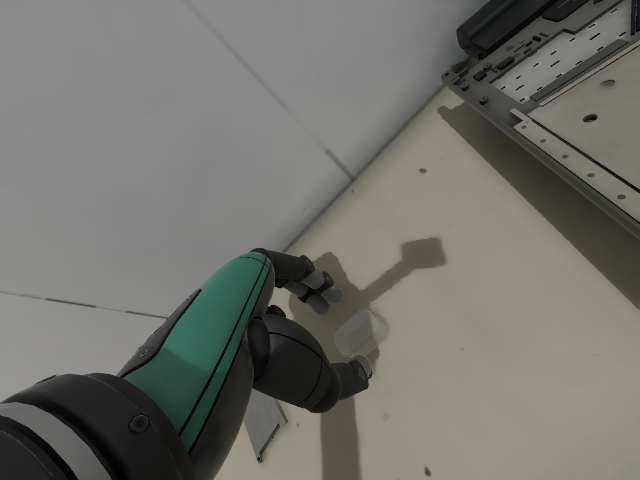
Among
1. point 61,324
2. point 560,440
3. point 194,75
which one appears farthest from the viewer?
point 61,324

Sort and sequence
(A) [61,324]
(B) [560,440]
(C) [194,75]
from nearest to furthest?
(B) [560,440] < (C) [194,75] < (A) [61,324]

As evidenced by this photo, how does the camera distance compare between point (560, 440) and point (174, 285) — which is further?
point (174, 285)

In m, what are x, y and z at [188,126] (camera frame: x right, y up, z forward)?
(-0.110, 0.095, 0.198)

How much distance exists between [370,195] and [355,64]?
12.5cm

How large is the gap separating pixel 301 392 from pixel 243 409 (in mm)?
30

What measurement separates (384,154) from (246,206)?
0.172 metres

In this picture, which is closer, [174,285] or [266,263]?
[266,263]

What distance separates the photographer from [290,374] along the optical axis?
0.092 m

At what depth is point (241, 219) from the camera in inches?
10.71

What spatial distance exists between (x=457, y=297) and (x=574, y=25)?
0.193 m

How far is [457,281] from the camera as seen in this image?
179 millimetres

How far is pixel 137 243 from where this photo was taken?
243 mm

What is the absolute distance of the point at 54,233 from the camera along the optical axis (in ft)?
0.686

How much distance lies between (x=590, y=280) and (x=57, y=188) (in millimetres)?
377

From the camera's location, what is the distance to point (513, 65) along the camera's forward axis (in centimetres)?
17.0

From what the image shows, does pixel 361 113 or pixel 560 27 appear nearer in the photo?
pixel 560 27

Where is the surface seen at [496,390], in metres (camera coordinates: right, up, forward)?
(0.107, -0.091, 0.143)

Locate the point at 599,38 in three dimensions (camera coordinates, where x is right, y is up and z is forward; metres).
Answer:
(0.169, 0.122, 0.143)

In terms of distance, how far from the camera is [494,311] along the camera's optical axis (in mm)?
158

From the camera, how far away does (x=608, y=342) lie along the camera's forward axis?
0.124 meters

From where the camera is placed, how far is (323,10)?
18.6cm

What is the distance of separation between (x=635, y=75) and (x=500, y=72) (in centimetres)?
7.1
